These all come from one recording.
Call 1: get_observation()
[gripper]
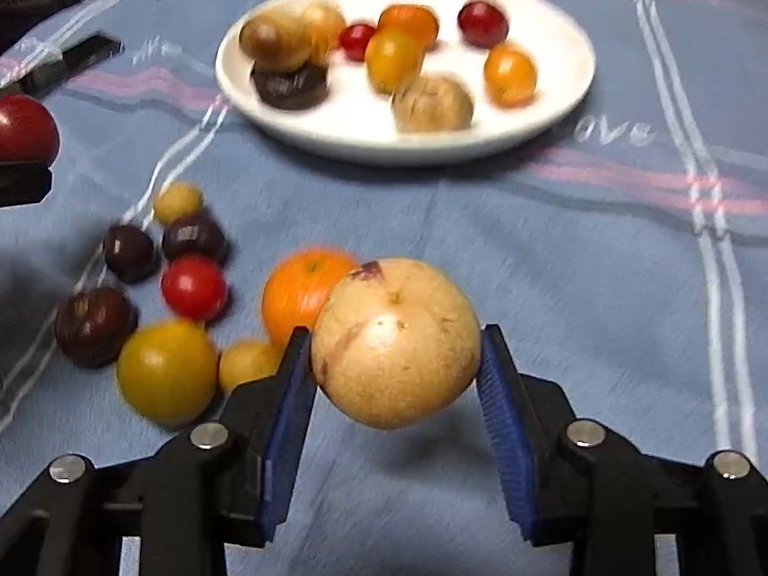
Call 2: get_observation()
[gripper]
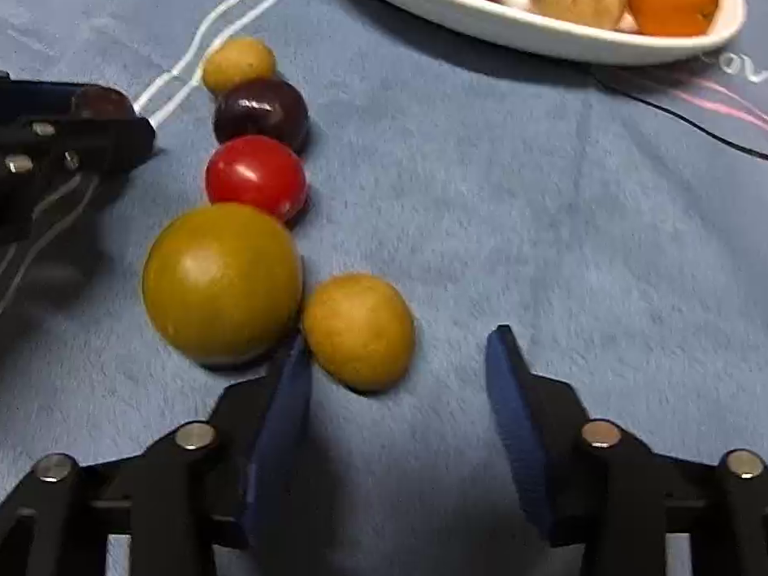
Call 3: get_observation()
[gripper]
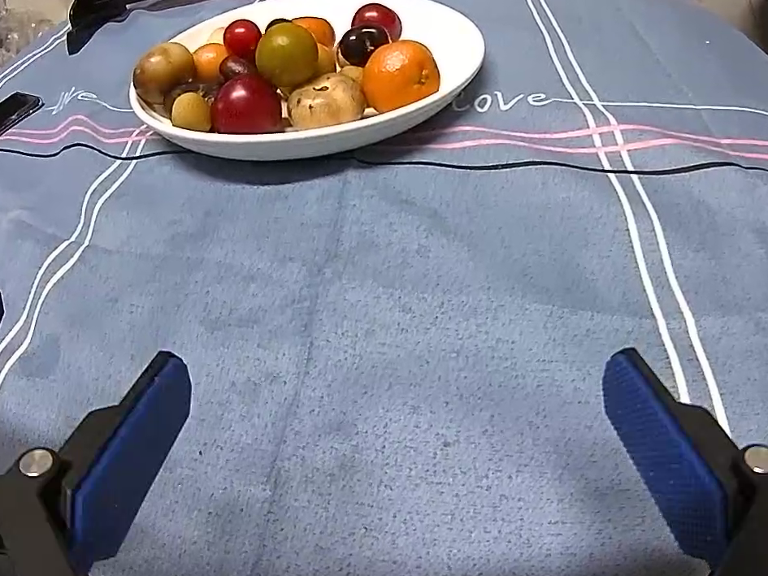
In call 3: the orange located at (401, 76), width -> Close to 4.5cm.
